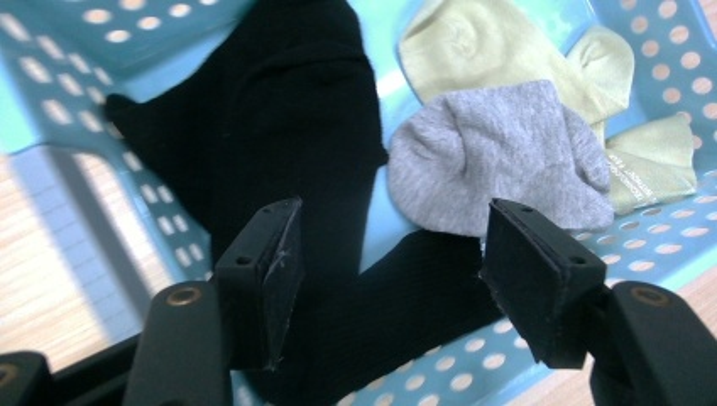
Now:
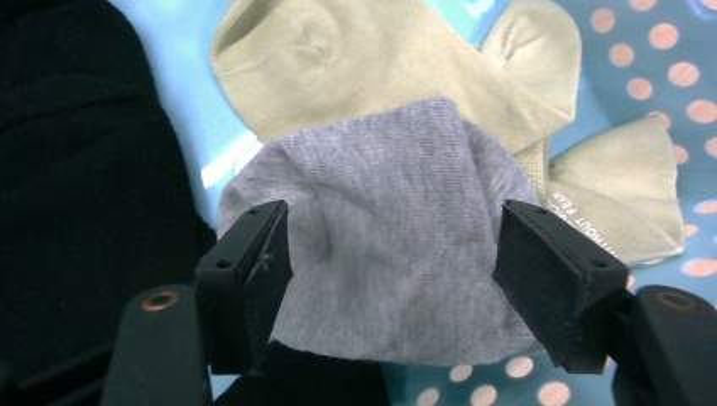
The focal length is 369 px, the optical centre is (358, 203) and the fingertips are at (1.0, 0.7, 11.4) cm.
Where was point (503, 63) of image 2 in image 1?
[580, 69]
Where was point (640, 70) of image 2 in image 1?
[673, 82]
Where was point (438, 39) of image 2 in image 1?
[542, 49]
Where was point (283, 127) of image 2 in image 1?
[435, 92]
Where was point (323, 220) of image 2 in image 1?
[464, 149]
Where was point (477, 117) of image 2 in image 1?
[564, 99]
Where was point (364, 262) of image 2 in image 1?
[495, 171]
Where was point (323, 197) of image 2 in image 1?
[466, 134]
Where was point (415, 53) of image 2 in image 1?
[526, 55]
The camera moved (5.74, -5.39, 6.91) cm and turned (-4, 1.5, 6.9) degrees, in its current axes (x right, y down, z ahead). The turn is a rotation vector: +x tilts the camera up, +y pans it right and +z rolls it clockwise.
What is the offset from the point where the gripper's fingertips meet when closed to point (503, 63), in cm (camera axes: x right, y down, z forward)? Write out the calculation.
Same point in image 1: (580, 69)
Lens distortion: too large to triangulate
Estimated depth ≈ 14.0 cm
Right of the camera = (x - centre x) × depth / focal length = (503 - 358) × 14.0 / 369 = 5.5 cm
Down from the camera = (y - centre y) × depth / focal length = (63 - 203) × 14.0 / 369 = -5.3 cm
Offset = (right, down, depth) - fingertips = (5.5, -5.3, 14.0) - (1.0, 0.7, 11.4) = (4.5, -6.0, 2.6) cm
If I closed now, would that point be between the fingertips? no
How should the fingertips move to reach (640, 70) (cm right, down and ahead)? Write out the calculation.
Same point in image 1: (673, 82)
Lens distortion: small
Corrected for the turn = (673, 82) rotated by (4, -1.5, -6.9) degrees = (647, 19)
Parallax in y = 19 - 70 = -51 px
Pixels from centre = 19 - 203 = -184 px
Depth = (focal length × move down - pixels from centre × move ahead) / parallax = (369 × (-5.39) - (-184) × 6.91) / (-51) = (-1988.91 - (-1271.44)) / (-51) = -717.47 / (-51) = 14.1 cm
Right of the camera ≈ 10.9 cm
Down from the camera ≈ -5.2 cm
Offset = (right, down, depth) - fingertips = (10.9, -5.2, 14.1) - (1.0, 0.7, 11.4) = (9.9, -5.9, 2.7) cm
If I closed now, would that point be between the fingertips? no
